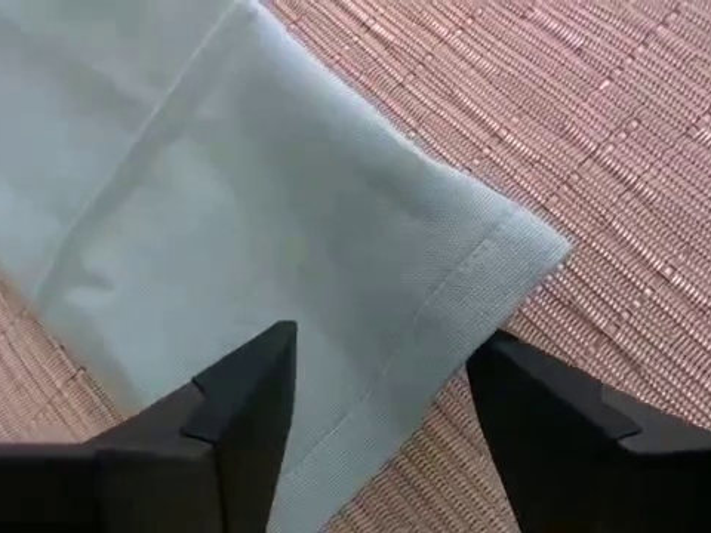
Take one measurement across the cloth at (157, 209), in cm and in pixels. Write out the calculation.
Actual span ≈ 12.7 cm
Edges: (56, 336), (293, 41)
Span in the image = √((293 - 56)² + (336 - 41)²) = 378 px
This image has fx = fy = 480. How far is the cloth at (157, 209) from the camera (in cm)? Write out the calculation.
Depth = focal length · actual span / span in the image = 480 · 12.7 / 378 = 16.1 cm
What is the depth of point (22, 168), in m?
0.180
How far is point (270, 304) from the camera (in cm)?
14.8
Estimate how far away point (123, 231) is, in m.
0.166
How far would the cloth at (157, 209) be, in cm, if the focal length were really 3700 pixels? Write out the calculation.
Depth = focal length · actual span / span in the image = 3700 · 12.7 / 378 = 124.3 cm
